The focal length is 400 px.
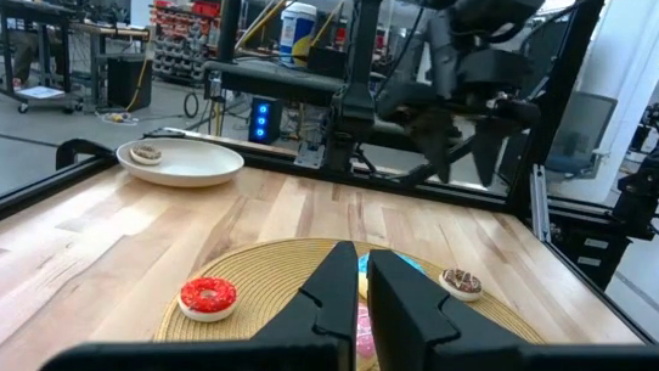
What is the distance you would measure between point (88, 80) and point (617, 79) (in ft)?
14.732

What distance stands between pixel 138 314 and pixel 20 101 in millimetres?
3738

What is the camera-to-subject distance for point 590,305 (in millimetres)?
468

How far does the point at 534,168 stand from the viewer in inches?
28.75

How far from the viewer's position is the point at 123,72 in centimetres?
356.1

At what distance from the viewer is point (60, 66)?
3.578m

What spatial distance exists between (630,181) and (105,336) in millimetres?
919

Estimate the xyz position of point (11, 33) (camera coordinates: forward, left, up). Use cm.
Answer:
(337.3, 273.0, 130.5)

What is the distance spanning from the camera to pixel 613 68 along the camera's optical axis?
3.013m

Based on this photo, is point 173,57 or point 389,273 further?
point 173,57

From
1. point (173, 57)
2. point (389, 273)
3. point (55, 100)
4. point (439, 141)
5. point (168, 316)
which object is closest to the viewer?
point (389, 273)

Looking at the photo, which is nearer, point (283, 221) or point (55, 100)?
point (283, 221)

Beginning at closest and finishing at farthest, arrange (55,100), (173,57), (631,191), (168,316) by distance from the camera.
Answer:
(168,316) < (631,191) < (55,100) < (173,57)

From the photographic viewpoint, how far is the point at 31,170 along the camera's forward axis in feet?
6.937

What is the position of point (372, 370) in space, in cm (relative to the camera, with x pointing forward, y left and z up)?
(28.8, -3.2, -13.7)

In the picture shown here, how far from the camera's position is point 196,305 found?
0.320 meters

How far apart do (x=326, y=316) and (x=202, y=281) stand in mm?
309

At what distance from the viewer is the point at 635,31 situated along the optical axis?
2879mm

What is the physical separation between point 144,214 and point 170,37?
427.7cm

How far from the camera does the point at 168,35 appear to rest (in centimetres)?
416.1

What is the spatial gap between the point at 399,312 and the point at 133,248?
1.334ft

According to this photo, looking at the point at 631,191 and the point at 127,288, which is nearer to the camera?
the point at 127,288

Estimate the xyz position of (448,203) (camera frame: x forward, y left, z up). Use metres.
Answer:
(0.748, -0.226, -0.035)
